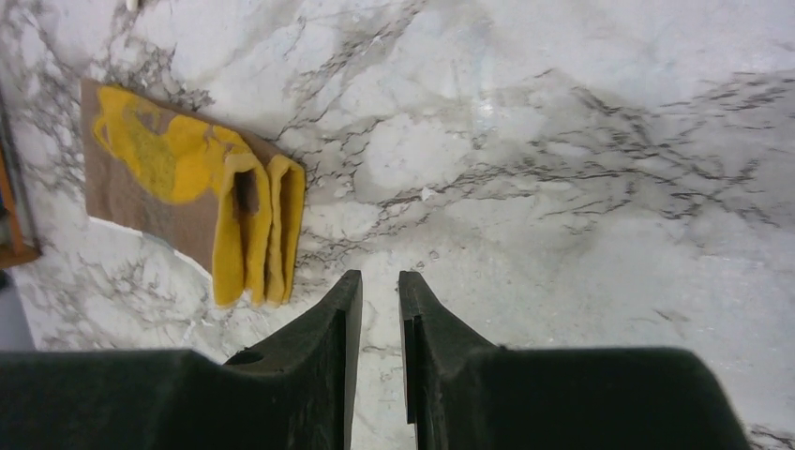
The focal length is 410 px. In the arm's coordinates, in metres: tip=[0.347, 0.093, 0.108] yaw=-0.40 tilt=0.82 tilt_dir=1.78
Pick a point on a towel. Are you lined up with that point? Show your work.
Towel: pixel (191, 183)
Spot straight below the gripper: (474, 226)
Gap right in the image: about -0.229 m
Gap up in the image: about 0.013 m
Image right, in the arm's axes = (cos(yaw), sin(yaw)) = (cos(-0.40), sin(-0.40)) = (0.921, -0.389)
Image up, in the arm's axes = (-sin(yaw), cos(yaw)) = (0.389, 0.921)
Move = gap right * image right + gap up * image up = -0.229 * (0.921, -0.389) + 0.013 * (0.389, 0.921) = (-0.206, 0.101) m
Target = tip + move = (0.347, 0.093) + (-0.206, 0.101) = (0.141, 0.194) m
Distance to move = sqrt((-0.206)^2 + 0.101^2) = 0.229 m
Lined up (within 0.02 m)? 0.229 >= 0.02, so no
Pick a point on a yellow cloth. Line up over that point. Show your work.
Yellow cloth: pixel (186, 159)
Spot straight below the gripper: (474, 226)
Gap right in the image: about -0.228 m
Gap up in the image: about 0.032 m
Image right, in the arm's axes = (cos(yaw), sin(yaw)) = (cos(-0.40), sin(-0.40)) = (0.921, -0.389)
Image up, in the arm's axes = (-sin(yaw), cos(yaw)) = (0.389, 0.921)
Move = gap right * image right + gap up * image up = -0.228 * (0.921, -0.389) + 0.032 * (0.389, 0.921) = (-0.198, 0.118) m
Target = tip + move = (0.347, 0.093) + (-0.198, 0.118) = (0.149, 0.211) m
Distance to move = sqrt((-0.198)^2 + 0.118^2) = 0.230 m
Lined up to begin with (within 0.02 m)? 0.230 >= 0.02, so no
